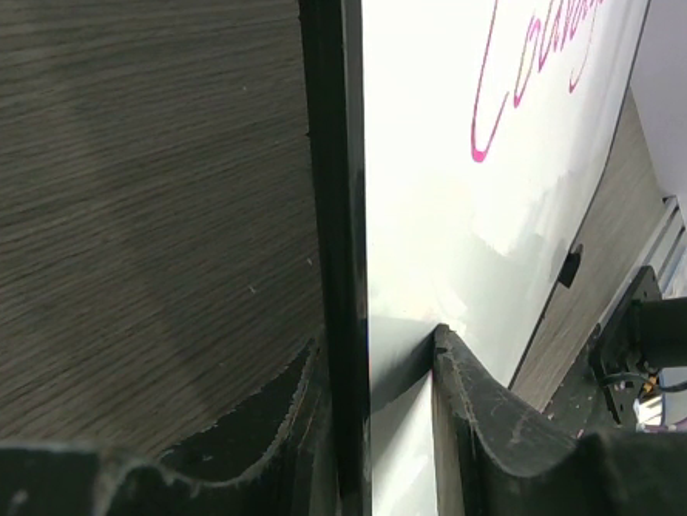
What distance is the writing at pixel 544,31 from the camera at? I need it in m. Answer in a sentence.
The z-distance from the camera to the writing at pixel 544,31 is 0.159 m.
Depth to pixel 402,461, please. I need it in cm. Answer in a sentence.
Looking through the camera, pixel 402,461 is about 15.4 cm away.
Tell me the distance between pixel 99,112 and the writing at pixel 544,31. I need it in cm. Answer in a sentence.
Measured point to point, pixel 99,112 and the writing at pixel 544,31 are 13.9 cm apart.
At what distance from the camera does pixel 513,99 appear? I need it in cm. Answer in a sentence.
The estimated depth of pixel 513,99 from the camera is 15.2 cm.
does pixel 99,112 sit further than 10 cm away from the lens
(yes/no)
Yes
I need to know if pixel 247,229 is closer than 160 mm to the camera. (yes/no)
No
